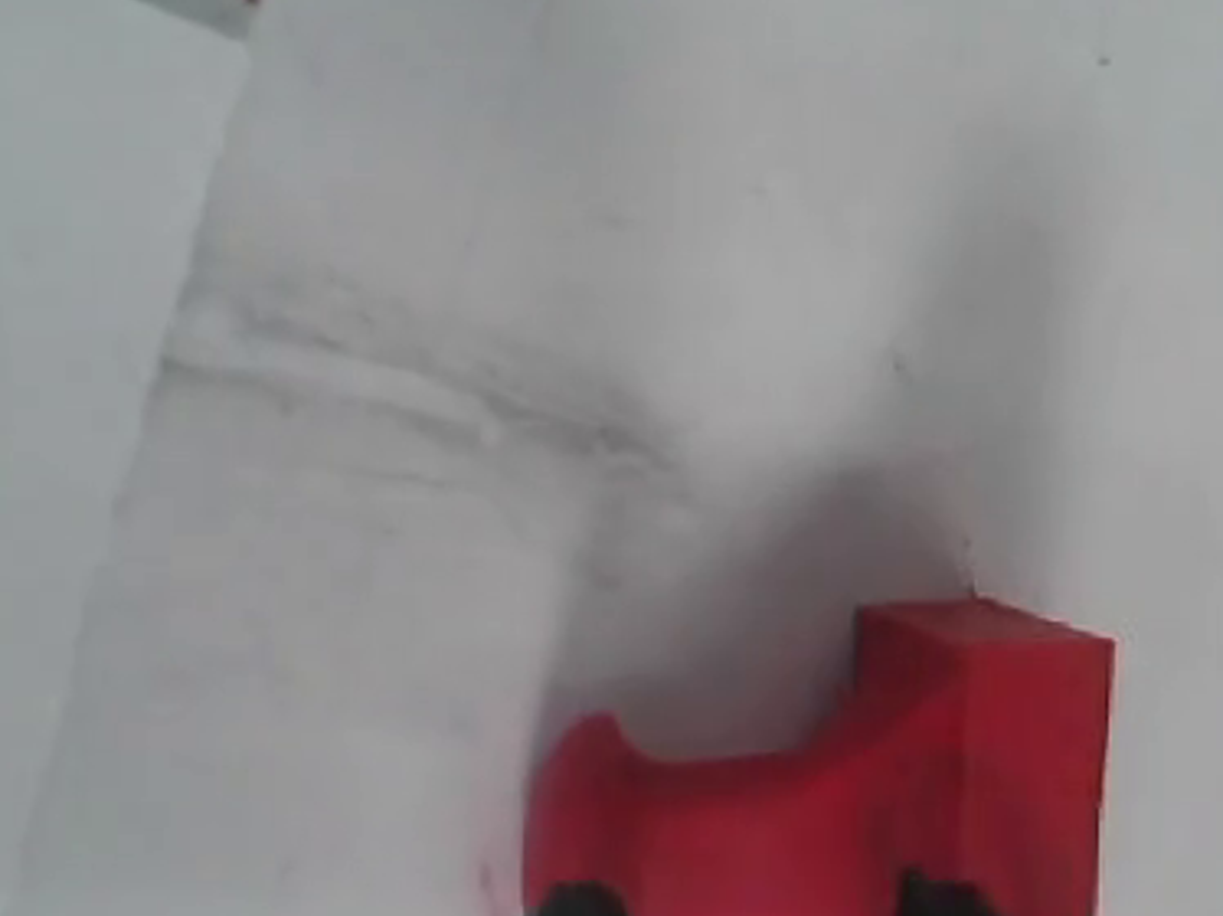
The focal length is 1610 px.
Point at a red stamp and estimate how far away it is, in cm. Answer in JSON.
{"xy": [845, 799], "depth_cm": 14.3}
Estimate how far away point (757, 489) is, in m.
0.153
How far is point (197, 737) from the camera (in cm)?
12.9
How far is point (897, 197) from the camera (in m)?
0.156
